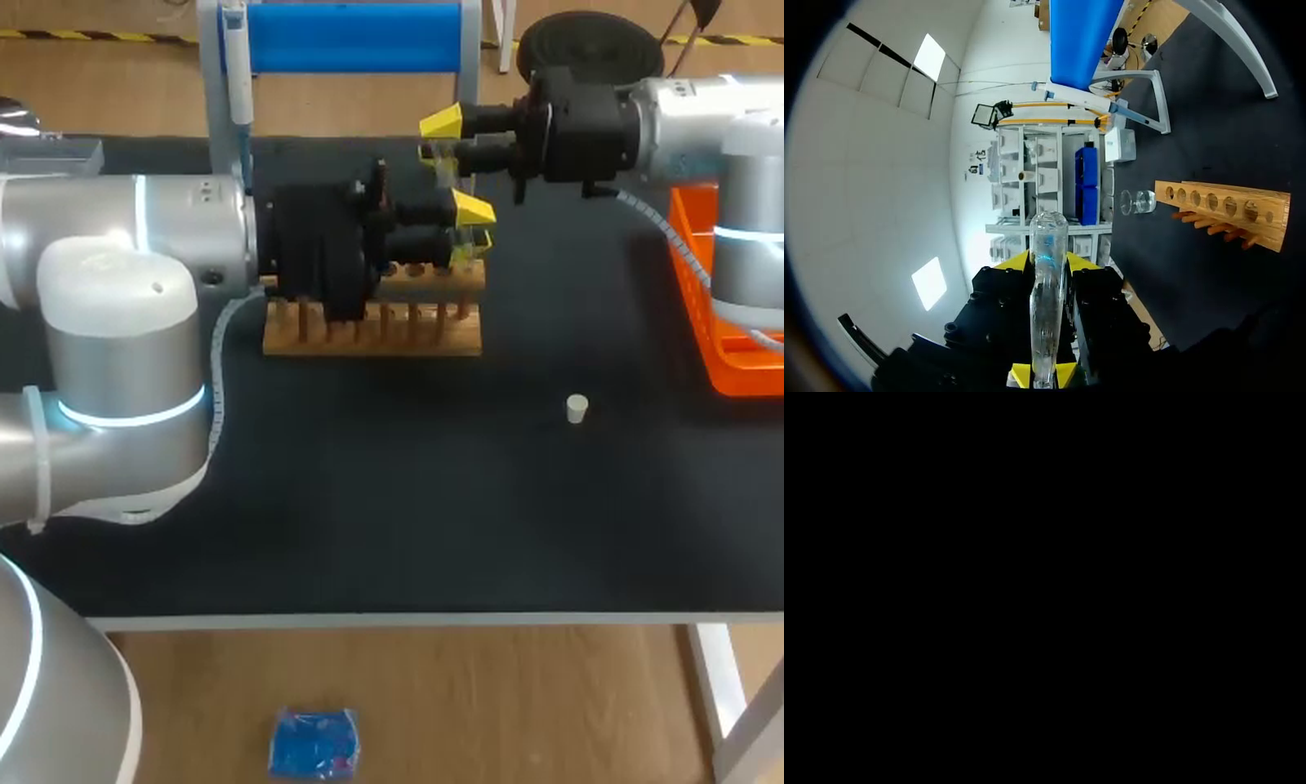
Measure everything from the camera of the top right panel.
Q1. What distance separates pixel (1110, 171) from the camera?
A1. ~206.5 centimeters

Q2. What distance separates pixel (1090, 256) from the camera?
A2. ~195.6 centimeters

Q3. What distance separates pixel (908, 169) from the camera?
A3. ~149.0 centimeters

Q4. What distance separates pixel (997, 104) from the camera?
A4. ~172.2 centimeters

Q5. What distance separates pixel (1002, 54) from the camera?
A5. ~217.7 centimeters

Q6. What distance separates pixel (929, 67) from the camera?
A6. ~140.9 centimeters

